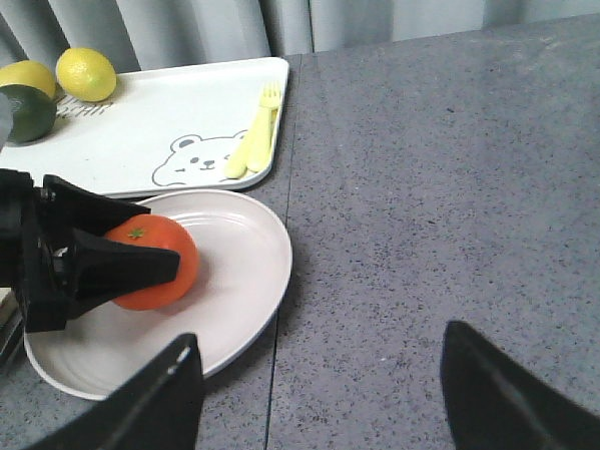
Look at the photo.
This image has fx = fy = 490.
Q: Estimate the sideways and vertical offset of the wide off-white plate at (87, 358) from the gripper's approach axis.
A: left 6.6 inches and down 5.5 inches
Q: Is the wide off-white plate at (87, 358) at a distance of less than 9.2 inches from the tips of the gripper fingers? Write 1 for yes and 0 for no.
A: 0
